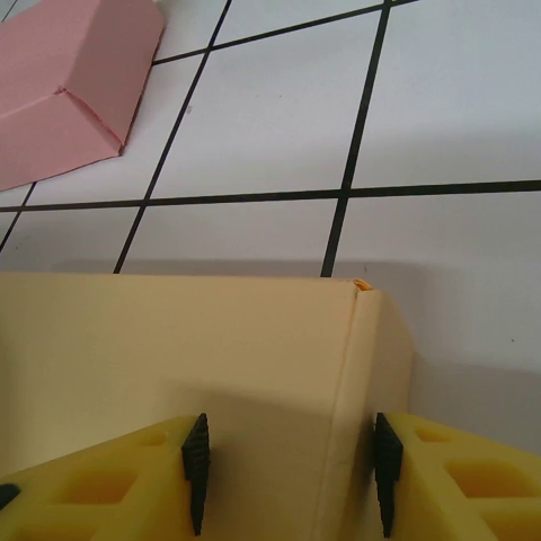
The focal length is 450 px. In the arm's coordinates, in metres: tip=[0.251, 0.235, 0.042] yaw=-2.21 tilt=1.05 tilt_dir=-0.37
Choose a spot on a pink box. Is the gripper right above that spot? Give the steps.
Pink box: at (35, 97)
Spot straight below the gripper: (292, 439)
Gap right in the picture ≈ -0.125 m
Gap up in the picture ≈ 0.163 m
Picture right, in the arm's axes = (cos(yaw), sin(yaw)) = (cos(-2.21), sin(-2.21)) = (-0.597, -0.803)
Picture up, in the arm's axes = (-sin(yaw), cos(yaw)) = (0.803, -0.597)
Move = gap right × picture right + gap up × picture up = -0.125 × (-0.597, -0.803) + 0.163 × (0.803, -0.597) = (0.206, 0.003) m
Target = tip + move = (0.251, 0.235) + (0.206, 0.003) = (0.457, 0.238) m
Distance to move = √(0.206² + 0.003²) = 0.206 m
Lined up (within 0.02 m)? 0.206 ≥ 0.02, so no
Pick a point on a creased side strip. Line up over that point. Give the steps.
Creased side strip: at (367, 372)
Spot straight below the gripper: (292, 439)
Gap right in the picture ≈ 0.019 m
Gap up in the picture ≈ 0.010 m
Picture right, in the arm's axes = (cos(yaw), sin(yaw)) = (cos(-2.21), sin(-2.21)) = (-0.597, -0.803)
Picture up, in the arm's axes = (-sin(yaw), cos(yaw)) = (0.803, -0.597)
Move = gap right × picture right + gap up × picture up = 0.019 × (-0.597, -0.803) + 0.010 × (0.803, -0.597) = (-0.003, -0.021) m
Target = tip + move = (0.251, 0.235) + (-0.003, -0.021) = (0.248, 0.214) m
Distance to move = √((-0.003)² + (-0.021)²) = 0.021 m
Lined up to begin with (within 0.02 m)? 0.021 ≥ 0.02, so no
